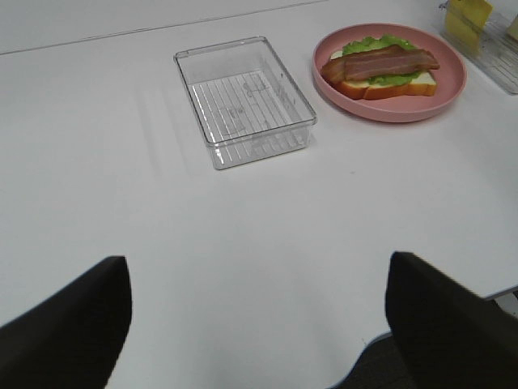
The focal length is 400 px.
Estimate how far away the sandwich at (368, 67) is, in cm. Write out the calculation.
Actual size ~ 16.3 cm
Opposite edges: (320, 70), (438, 63)
Apparent size = sqrt((438 - 320)**2 + (70 - 63)**2) = 118 px
Depth = focal length * actual size / apparent size = 400 * 16.3 / 118 = 55.3 cm
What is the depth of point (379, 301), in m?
0.369
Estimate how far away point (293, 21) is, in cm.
69.3
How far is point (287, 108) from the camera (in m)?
0.542
